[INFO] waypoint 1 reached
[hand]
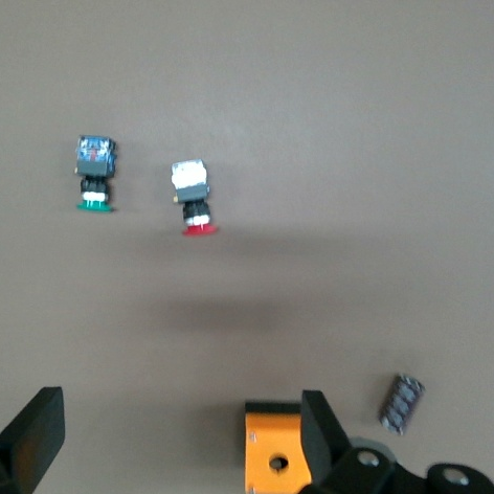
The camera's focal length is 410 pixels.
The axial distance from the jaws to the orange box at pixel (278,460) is 26 cm.
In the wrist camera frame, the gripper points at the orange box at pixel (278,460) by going down.
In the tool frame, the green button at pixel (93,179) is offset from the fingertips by 12 cm left, 11 cm up and 29 cm forward.
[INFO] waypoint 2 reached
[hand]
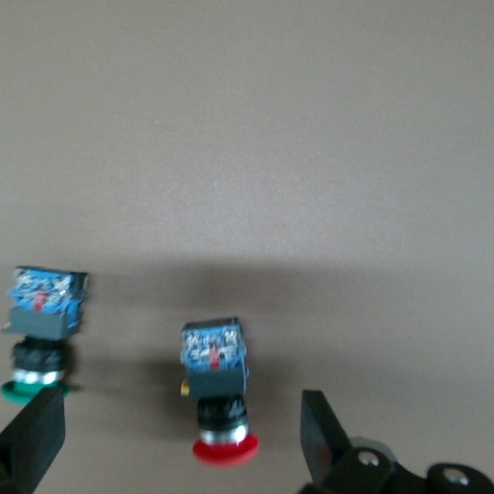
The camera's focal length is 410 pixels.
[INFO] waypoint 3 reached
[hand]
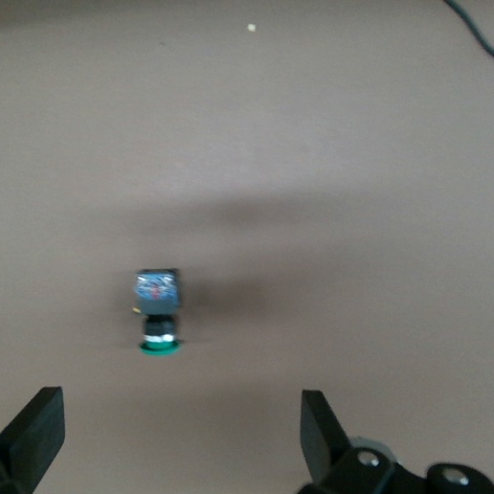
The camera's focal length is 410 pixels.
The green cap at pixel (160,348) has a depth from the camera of 38 cm.
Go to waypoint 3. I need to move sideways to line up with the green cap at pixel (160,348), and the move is 4 cm left.
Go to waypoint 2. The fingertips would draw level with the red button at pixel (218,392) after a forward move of 6 cm.
